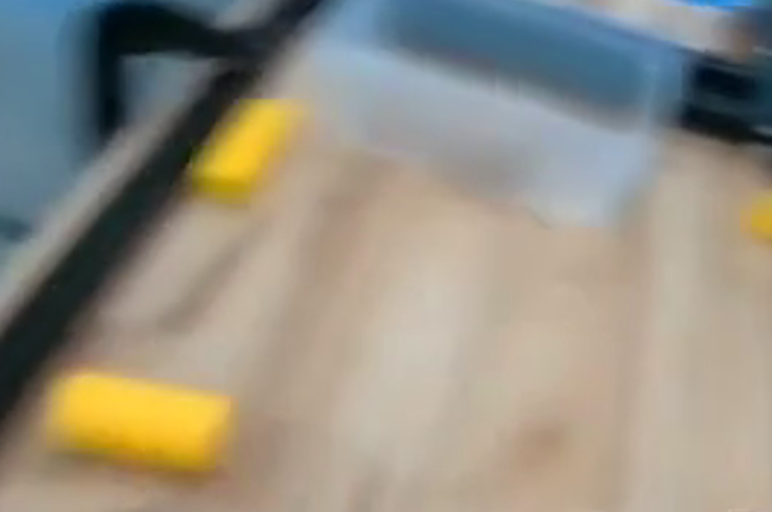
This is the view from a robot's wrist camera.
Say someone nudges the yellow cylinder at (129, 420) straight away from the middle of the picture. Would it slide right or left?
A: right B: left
B
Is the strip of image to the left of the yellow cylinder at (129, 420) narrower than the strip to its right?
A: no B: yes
B
